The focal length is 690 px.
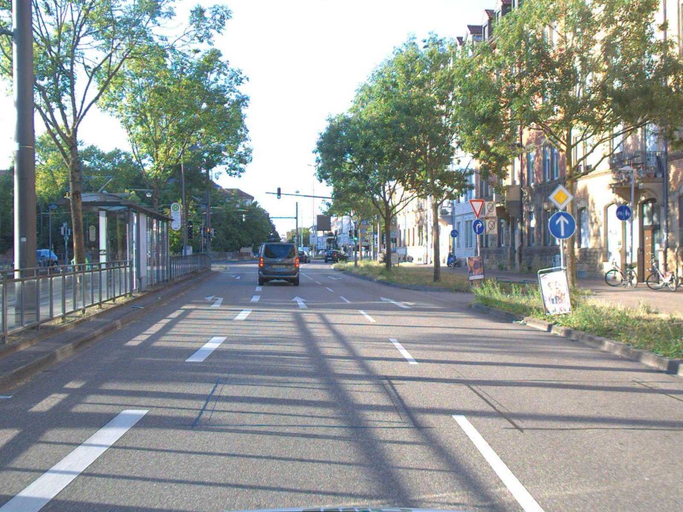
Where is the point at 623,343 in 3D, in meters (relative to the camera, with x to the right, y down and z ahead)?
(4.64, 1.37, 11.50)

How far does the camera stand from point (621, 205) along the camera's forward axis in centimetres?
2761

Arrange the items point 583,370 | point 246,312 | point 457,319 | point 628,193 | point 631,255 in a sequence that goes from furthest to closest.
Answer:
point 628,193, point 631,255, point 246,312, point 457,319, point 583,370

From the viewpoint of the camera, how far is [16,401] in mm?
7136

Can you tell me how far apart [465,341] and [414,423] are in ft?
20.2

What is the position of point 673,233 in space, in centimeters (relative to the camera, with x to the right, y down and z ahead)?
(1323, -87, 2787)

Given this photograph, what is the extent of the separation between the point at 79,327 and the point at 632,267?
2157 cm

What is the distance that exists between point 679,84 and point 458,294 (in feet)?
39.2

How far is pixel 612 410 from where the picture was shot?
708 cm

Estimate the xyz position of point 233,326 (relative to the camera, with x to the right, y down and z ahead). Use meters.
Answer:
(-2.26, 1.40, 14.37)

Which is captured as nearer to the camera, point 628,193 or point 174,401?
point 174,401

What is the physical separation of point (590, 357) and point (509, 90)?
272 inches

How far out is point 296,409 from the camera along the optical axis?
679cm

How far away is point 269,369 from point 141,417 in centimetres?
286

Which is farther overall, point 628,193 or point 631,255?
point 628,193

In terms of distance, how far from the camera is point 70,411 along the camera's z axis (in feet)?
21.4

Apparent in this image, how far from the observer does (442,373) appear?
9.00 m

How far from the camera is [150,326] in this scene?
46.6ft

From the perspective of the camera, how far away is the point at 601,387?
8296mm

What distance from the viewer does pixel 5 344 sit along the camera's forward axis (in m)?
9.23

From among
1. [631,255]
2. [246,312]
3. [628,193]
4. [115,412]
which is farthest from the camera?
[628,193]

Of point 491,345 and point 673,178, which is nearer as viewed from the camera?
point 491,345

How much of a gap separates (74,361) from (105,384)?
2017 millimetres
